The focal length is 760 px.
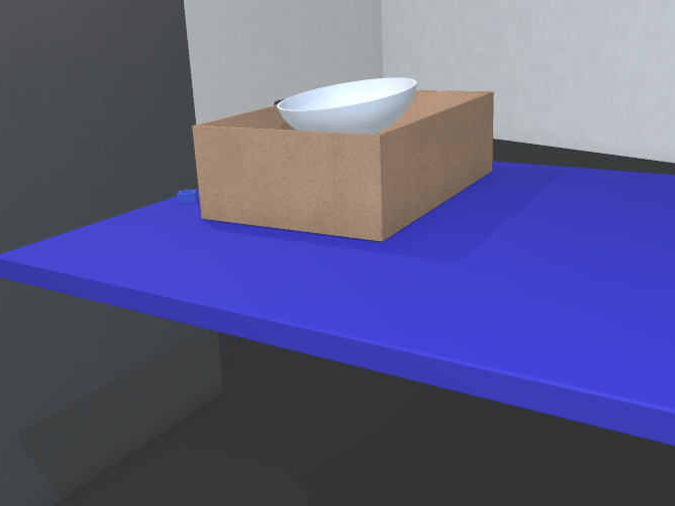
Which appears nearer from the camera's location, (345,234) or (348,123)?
(345,234)

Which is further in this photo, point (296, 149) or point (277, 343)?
point (296, 149)

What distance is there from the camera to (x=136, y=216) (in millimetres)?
1013

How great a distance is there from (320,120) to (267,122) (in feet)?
0.48

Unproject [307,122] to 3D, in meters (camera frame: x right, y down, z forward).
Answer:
(-0.038, -0.166, 0.964)

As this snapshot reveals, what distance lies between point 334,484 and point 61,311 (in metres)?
0.60

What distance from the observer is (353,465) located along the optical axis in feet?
4.87

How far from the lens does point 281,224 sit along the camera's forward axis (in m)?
0.92

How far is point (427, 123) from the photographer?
3.033ft

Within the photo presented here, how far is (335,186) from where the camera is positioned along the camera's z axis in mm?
862

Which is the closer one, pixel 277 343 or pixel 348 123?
pixel 277 343

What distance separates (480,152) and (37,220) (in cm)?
74.9

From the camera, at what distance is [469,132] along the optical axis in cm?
105.7

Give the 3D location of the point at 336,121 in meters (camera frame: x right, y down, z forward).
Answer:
(-0.001, -0.164, 0.948)

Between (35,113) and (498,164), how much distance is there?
2.521ft

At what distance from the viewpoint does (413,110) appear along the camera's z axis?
3.921 feet

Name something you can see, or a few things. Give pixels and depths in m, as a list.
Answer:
- bowl [353,114]: 0.940 m

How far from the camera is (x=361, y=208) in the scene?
855 millimetres
